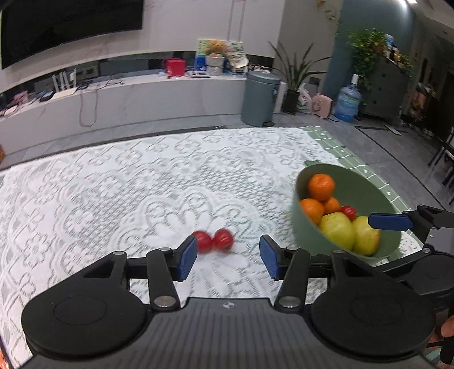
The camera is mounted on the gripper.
**Would pushing the small red tomato located at [223, 240] to the left, as seen from the camera, move it toward the small red fruit located at [349, 210]?**
no

**Turning the picture 90 degrees clockwise into portrait, which half would hold the small red fruit located at [349, 210], the top or bottom?**
bottom

